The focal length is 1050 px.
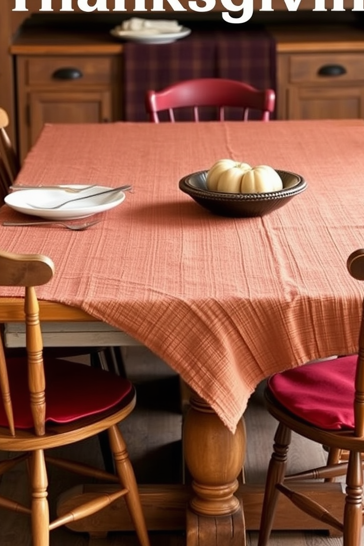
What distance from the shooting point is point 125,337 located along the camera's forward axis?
1977 mm

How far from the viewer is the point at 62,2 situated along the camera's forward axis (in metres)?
4.52

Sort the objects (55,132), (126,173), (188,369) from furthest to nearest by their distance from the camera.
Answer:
1. (55,132)
2. (126,173)
3. (188,369)

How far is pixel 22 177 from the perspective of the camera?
9.17 ft

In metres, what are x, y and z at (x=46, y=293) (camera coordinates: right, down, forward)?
(-0.25, 0.04, 1.93)

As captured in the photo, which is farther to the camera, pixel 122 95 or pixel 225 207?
pixel 122 95

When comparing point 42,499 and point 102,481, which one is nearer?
point 42,499

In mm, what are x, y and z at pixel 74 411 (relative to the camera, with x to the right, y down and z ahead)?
(-213, 275, 2089)

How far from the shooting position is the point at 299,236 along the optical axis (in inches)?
88.7

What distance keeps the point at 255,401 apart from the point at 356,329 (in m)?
1.20

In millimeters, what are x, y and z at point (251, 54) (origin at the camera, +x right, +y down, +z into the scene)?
(300, -942, 4491)

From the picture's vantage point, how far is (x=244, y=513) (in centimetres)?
236

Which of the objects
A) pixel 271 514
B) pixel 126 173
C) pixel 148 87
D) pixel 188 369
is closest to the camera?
pixel 188 369

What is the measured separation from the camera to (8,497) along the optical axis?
8.45ft

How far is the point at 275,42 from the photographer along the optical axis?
14.7 feet

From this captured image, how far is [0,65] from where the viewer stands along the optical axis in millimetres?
4520

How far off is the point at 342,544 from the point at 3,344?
95 cm

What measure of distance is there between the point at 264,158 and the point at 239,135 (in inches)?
13.1

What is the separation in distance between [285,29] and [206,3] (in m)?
0.56

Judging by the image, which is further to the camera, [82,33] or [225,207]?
[82,33]

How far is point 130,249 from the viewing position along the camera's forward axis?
218 centimetres

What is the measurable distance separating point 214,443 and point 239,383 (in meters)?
0.26

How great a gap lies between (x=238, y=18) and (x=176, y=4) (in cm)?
29
